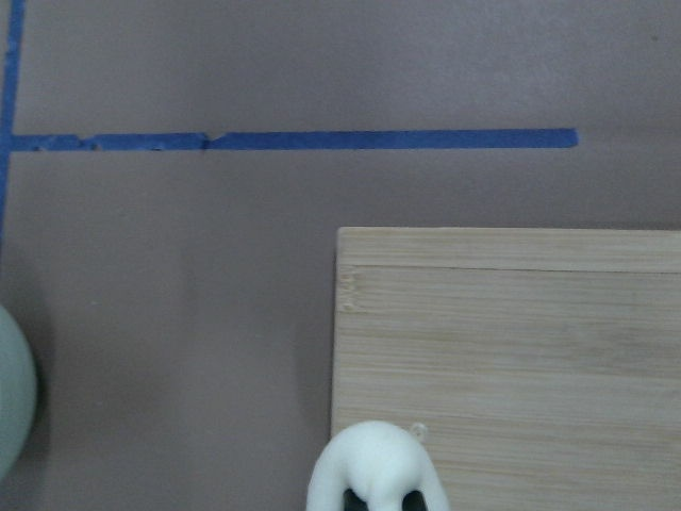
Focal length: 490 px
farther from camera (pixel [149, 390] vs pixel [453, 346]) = pixel [149, 390]
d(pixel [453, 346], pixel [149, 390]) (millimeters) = 164
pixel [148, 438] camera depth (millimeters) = 265
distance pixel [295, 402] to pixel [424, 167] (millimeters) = 141
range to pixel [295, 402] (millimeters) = 256
